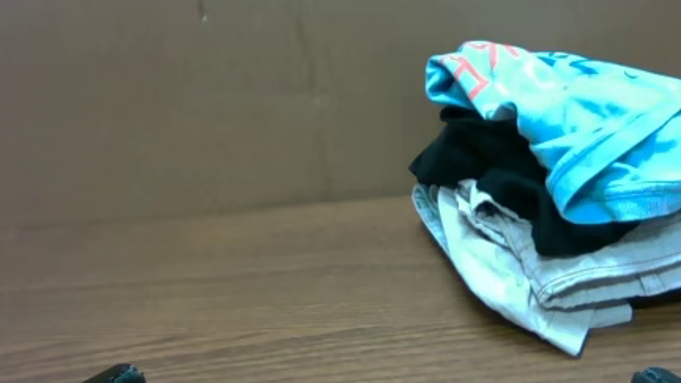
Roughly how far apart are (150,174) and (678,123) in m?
0.581

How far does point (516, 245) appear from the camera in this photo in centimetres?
36.6

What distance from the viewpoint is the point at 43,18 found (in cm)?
59.2

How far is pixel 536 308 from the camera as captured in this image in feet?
1.130

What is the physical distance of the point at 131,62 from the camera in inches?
23.75

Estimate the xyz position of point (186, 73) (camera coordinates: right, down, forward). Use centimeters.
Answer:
(-17.3, -13.4, 60.3)

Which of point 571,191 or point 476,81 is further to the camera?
point 476,81

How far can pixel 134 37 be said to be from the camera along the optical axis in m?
0.589

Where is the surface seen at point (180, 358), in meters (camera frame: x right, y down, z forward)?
(-0.126, 0.133, 0.414)

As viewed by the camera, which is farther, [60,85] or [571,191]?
[60,85]

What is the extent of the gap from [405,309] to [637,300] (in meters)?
0.183

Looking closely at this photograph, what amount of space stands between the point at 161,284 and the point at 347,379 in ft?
0.827

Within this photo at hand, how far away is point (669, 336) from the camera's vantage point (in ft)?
1.110

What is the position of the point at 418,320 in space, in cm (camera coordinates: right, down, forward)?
(6.4, 10.4, 40.6)

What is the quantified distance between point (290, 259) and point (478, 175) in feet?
0.694

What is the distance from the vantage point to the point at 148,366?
0.411 metres

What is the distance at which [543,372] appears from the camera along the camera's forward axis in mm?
330

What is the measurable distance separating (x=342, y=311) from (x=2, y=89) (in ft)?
1.639

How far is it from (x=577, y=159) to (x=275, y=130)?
386 millimetres

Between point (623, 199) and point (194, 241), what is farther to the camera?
point (194, 241)

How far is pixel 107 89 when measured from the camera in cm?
62.2

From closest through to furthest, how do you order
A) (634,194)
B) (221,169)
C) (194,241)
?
(634,194)
(194,241)
(221,169)

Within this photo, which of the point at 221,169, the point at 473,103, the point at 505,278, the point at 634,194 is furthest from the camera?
the point at 221,169
